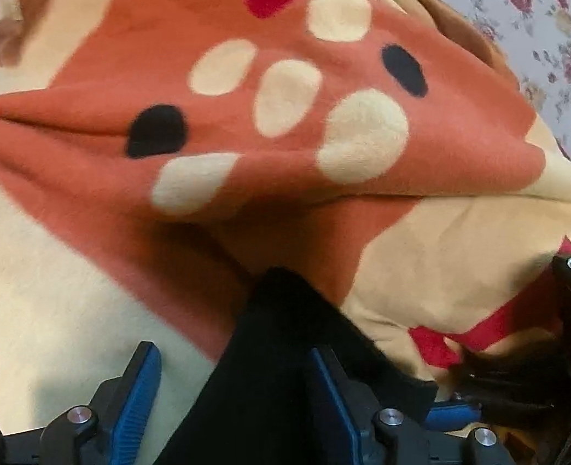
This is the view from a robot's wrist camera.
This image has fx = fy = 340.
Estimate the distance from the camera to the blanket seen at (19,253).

Maybe 4.0 in.

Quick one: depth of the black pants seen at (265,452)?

The black pants seen at (265,452) sit about 4.1 in away.

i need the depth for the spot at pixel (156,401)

It's about 4.2 in away.

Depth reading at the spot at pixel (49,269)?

Roughly 4.2 in from the viewpoint.

